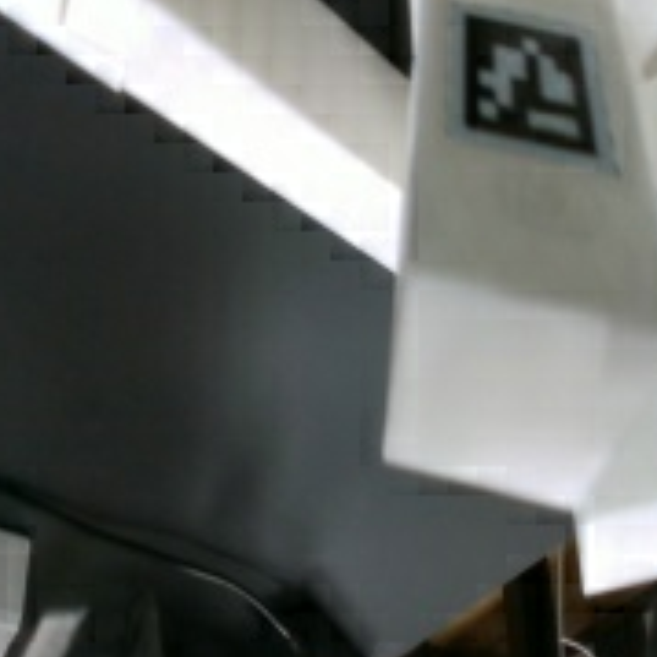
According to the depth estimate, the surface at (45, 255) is 9.5 inches from the camera.
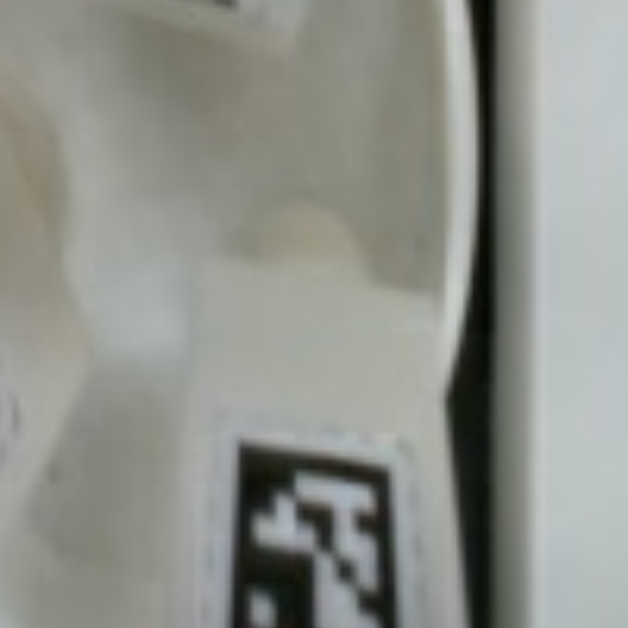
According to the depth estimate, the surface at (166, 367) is 6.9 inches from the camera.
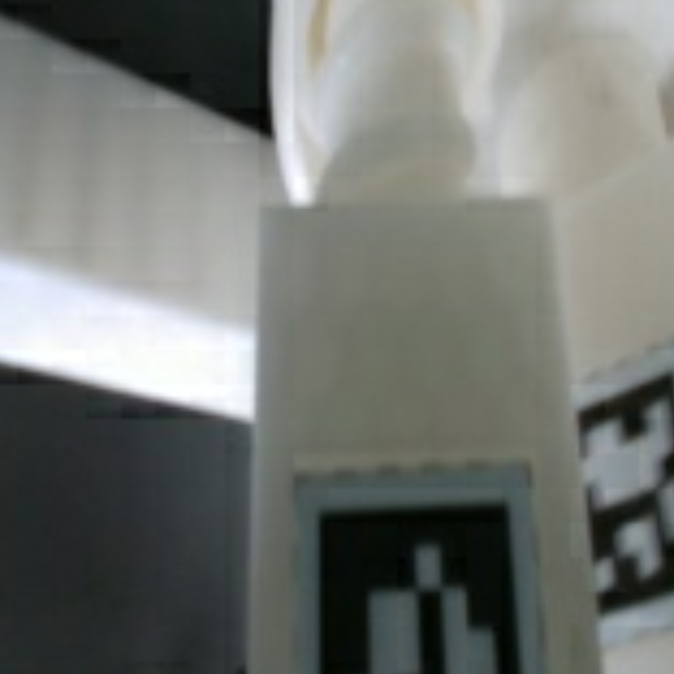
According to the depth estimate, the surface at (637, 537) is 4.4 inches from the camera.
